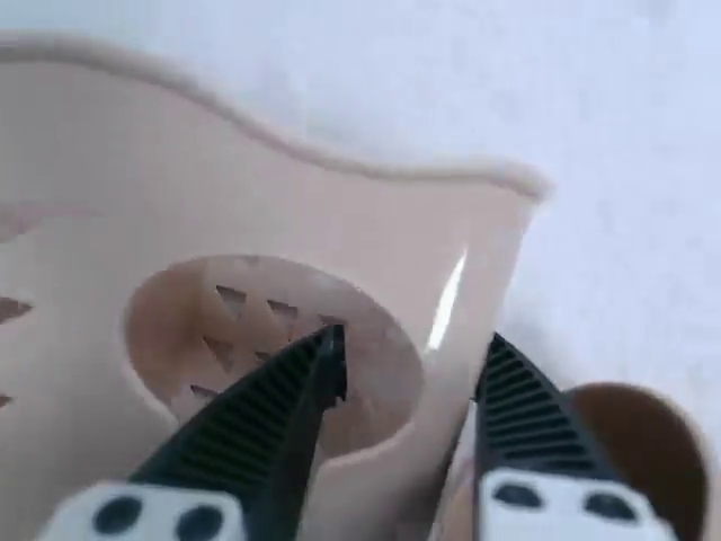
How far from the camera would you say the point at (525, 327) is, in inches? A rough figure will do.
The point at (525, 327) sits about 6 inches away.
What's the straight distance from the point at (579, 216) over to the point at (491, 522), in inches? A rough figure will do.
Straight line: 4 inches.
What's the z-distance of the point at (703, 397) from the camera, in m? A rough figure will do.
I'd say 0.15 metres.
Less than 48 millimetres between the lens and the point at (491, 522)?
nope
